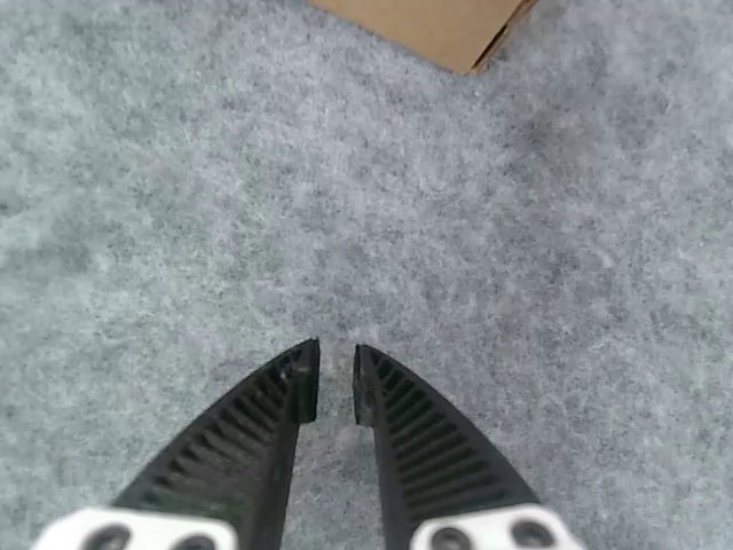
What distance separates the point at (44, 391) from the camera?
A: 13 cm B: 9 cm
-> A
Which one is farther, camera-wise: the point at (351, 34) or the point at (431, 533)?
A: the point at (351, 34) B: the point at (431, 533)
-> A
Tell me how far into the scene the point at (529, 45) sits, measured from the camera.
A: 32 cm B: 142 cm C: 68 cm D: 15 cm
-> D
how far away is the point at (551, 212) from the camera in this shot
A: 15 cm B: 44 cm C: 26 cm D: 75 cm
-> A
what is distance between the box seen at (434, 29) and the point at (431, 533)
A: 12 cm B: 6 cm
-> A
Less than 5.7 cm from the camera: is that where the box seen at (434, 29) is?
A: No B: Yes
-> A
does the point at (607, 248) exceed 30 cm in distance from the camera
A: No B: Yes
-> A
If I'm looking through this camera, how far away is the point at (455, 222)?
A: 15 cm B: 8 cm C: 4 cm
-> A
